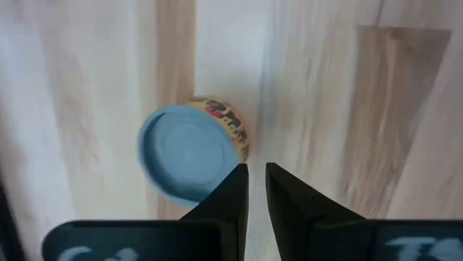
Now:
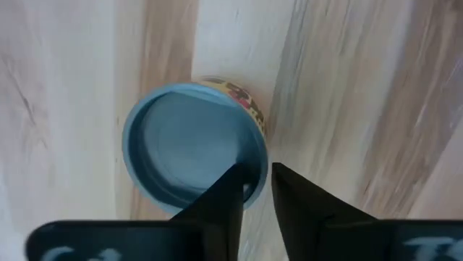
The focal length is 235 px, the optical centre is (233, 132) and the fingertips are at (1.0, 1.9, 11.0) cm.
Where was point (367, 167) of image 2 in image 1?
[343, 170]
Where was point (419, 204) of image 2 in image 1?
[395, 203]
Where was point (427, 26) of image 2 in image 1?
[374, 54]
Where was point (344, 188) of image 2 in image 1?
[327, 189]
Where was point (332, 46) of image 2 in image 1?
[299, 69]
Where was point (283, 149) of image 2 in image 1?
[270, 155]
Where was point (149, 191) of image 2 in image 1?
[161, 187]
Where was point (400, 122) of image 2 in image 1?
[365, 131]
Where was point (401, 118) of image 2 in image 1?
[366, 128]
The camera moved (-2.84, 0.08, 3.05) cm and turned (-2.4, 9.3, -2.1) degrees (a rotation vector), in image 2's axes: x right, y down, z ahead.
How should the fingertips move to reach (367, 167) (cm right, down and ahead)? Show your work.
In image 1: (343, 170)
Lens distortion: small
Without the rotation = (343, 170) rotated by (2.4, -9.3, 2.1) degrees = (298, 161)
Shift in x = 298 - 367 = -69 px
Pixels from centre = 298 - 233 = 65 px
Depth = (focal length · move right - pixels from centre · move ahead) / shift = (235 · (-2.84) - 65 · 3.05) / (-69) = (-667.4 - 198.25) / (-69) = -865.65 / (-69) = 12.5 cm
Right of the camera = (x - centre x) · depth / focal length = (367 - 233) · 12.5 / 235 = 7.1 cm
Down from the camera = (y - centre y) · depth / focal length = (167 - 132) · 12.5 / 235 = 1.9 cm
From the fingertips = (right, down, depth) - fingertips = (7.1, 1.9, 12.5) - (1.0, 1.9, 11.0) = (6.1, 0.0, 1.5) cm
Between the fingers? no
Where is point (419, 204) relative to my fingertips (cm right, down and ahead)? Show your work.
In image 1: (395, 203)
Lens distortion: small
Without the rotation = (395, 203) rotated by (2.4, -9.3, 2.1) degrees = (340, 191)
Shift in x = 340 - 419 = -79 px
Pixels from centre = 340 - 233 = 107 px
Depth = (focal length · move right - pixels from centre · move ahead) / shift = (235 · (-2.84) - 107 · 3.05) / (-79) = (-667.4 - 326.35) / (-79) = -993.75 / (-79) = 12.6 cm
Right of the camera = (x - centre x) · depth / focal length = (419 - 233) · 12.6 / 235 = 10.0 cm
Down from the camera = (y - centre y) · depth / focal length = (204 - 132) · 12.6 / 235 = 3.9 cm
From the fingertips = (right, down, depth) - fingertips = (10.0, 3.9, 12.6) - (1.0, 1.9, 11.0) = (9.0, 2.0, 1.6) cm
Between the fingers? no
